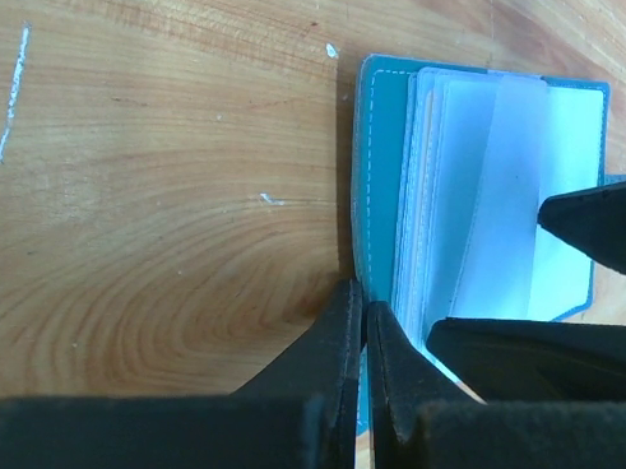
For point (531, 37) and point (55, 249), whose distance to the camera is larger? point (531, 37)
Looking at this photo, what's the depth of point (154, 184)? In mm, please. ~113 millimetres
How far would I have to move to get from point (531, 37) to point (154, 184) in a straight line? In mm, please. ~151 millimetres
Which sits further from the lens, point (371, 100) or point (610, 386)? point (371, 100)
